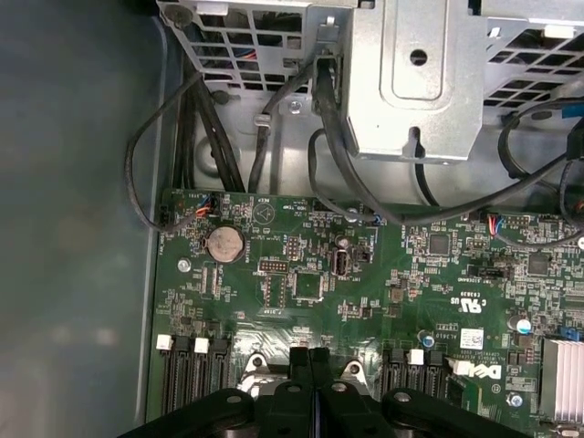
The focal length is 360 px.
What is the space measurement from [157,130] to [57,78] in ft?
0.278

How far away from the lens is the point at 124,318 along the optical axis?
180mm

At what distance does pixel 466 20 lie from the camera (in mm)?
129

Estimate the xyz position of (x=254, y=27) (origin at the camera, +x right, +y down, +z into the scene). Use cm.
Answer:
(-1.5, -8.1, 14.9)

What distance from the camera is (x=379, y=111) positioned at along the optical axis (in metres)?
0.128

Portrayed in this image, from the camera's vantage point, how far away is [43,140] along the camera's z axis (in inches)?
4.33

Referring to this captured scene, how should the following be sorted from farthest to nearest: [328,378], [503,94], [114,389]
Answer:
[503,94], [114,389], [328,378]

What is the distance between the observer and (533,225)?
208 millimetres

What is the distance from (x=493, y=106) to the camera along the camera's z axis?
0.213 m

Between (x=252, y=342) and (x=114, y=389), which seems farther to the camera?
(x=252, y=342)

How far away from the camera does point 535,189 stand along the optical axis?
0.221 metres

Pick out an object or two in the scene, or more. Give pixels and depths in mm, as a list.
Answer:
- green motherboard (383, 291): 208 mm

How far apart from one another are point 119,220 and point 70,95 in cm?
6.1

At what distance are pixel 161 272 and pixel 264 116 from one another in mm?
111

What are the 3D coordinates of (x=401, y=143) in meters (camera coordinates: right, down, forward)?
(0.040, -0.028, 0.128)

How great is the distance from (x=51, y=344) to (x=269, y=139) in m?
0.156

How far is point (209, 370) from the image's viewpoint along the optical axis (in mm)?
205

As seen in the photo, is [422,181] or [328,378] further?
[422,181]
